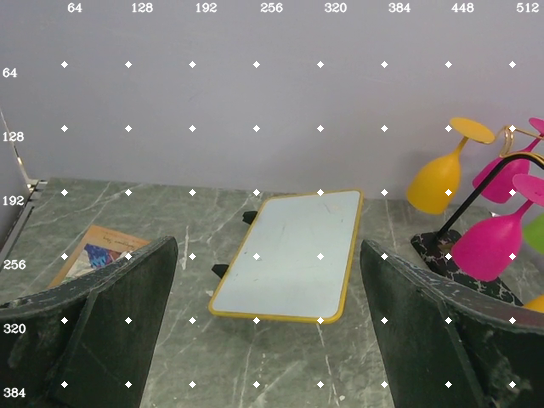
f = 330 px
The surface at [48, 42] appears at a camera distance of 50.2cm.
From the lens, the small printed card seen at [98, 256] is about 55.6cm away.
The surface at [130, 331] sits 10.2cm from the camera.
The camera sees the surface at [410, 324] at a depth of 9.7cm.
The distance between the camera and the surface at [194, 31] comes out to 52.3cm.
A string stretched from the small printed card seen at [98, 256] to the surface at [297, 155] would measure 43.3cm.
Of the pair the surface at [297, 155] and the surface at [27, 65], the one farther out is the surface at [297, 155].
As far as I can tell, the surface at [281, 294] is 48.5cm from the camera.
